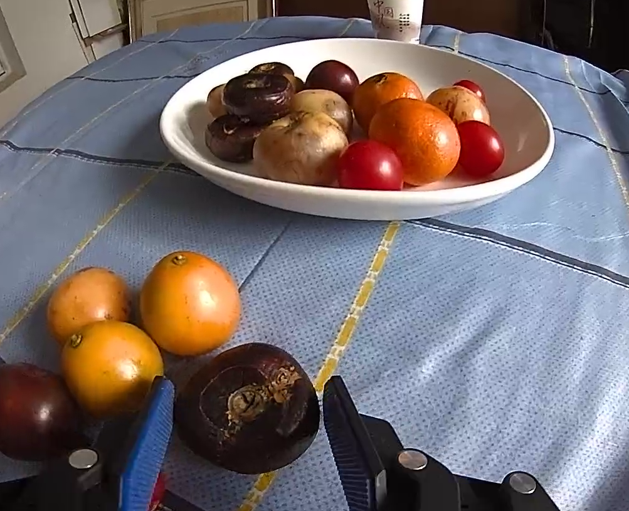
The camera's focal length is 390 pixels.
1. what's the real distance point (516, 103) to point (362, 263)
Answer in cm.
About 18.2 centimetres.
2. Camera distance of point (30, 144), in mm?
About 325 millimetres.
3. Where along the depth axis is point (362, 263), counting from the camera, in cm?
About 17.6 centimetres.
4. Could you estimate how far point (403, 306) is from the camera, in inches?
About 6.3 inches.
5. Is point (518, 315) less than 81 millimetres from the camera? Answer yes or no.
No.
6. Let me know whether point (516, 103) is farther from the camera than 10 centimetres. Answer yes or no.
Yes.
